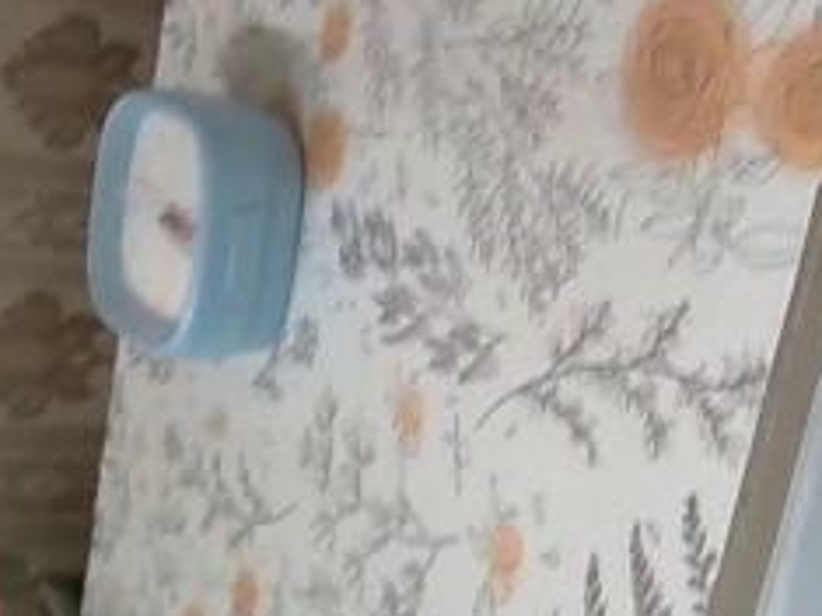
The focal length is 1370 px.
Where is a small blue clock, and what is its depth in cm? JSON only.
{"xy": [201, 173], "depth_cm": 45.6}
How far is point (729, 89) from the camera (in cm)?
28.9
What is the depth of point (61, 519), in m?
0.720
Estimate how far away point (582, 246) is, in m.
0.330
